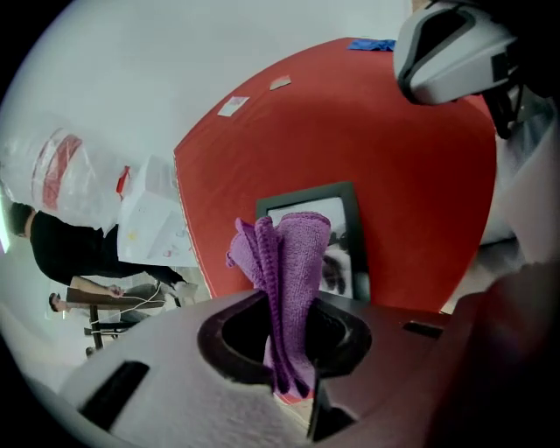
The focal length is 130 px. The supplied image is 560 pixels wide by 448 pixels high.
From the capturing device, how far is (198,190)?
0.810 feet

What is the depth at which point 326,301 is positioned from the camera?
0.226 ft

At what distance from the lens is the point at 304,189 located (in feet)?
0.468

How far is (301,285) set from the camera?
73mm

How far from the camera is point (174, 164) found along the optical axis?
370 mm

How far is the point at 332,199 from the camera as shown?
0.130m

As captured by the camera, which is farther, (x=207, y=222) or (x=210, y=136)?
(x=210, y=136)

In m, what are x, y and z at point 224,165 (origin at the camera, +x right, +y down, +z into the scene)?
(-0.109, -0.113, 0.234)

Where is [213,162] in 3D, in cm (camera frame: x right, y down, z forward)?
(-14.4, -13.4, 25.5)

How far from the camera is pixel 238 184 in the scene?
0.202 m

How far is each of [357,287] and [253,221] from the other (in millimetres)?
138

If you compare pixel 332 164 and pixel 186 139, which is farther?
pixel 186 139

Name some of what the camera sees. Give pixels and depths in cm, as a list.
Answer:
- cloth [297,255]: 8.1 cm

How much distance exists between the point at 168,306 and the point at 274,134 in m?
2.067

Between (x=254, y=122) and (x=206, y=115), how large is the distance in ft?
1.128

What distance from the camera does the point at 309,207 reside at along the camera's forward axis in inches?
5.43

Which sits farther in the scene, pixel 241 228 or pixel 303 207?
pixel 303 207

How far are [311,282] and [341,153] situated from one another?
0.520 feet
